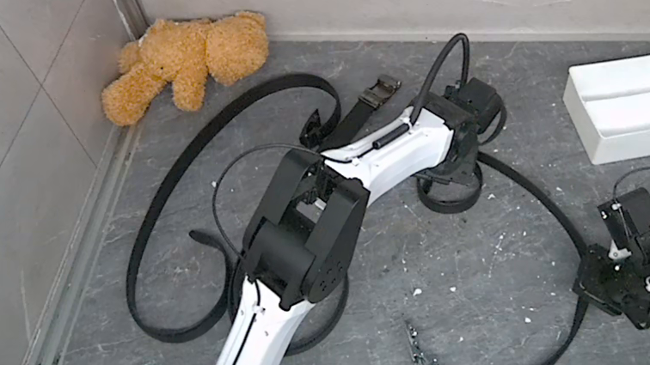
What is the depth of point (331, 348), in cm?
86.1
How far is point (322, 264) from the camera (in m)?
0.577
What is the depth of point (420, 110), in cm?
73.4
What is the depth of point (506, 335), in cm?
87.3
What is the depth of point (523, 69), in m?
1.190
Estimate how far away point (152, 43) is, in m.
1.085
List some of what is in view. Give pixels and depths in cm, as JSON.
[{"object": "white compartment storage tray", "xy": [631, 107], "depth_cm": 108.0}, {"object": "black belt with dark buckle", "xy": [328, 131], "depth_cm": 107.3}, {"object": "brown teddy bear", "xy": [226, 49], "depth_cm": 108.1}]
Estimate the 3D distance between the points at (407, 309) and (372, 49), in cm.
52.0
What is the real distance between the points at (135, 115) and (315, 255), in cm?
67.4
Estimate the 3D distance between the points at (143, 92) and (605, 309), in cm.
83.2
